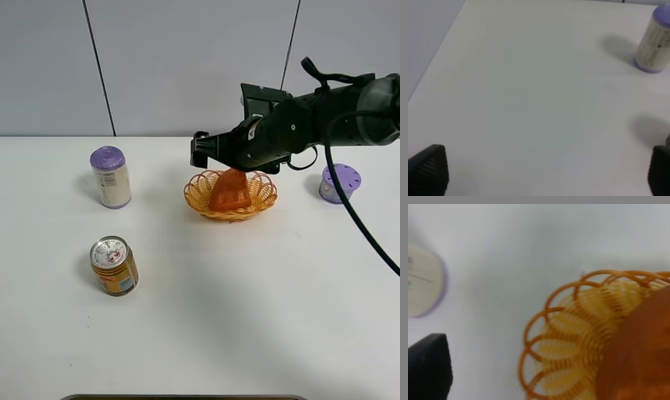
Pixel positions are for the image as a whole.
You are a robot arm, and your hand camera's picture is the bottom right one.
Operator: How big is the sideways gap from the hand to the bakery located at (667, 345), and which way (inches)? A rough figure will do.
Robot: right by 2
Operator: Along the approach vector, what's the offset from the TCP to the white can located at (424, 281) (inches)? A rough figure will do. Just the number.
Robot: 6
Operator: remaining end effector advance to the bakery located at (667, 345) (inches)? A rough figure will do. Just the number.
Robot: 2
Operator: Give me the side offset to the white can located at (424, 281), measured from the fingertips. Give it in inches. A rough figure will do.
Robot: left by 5
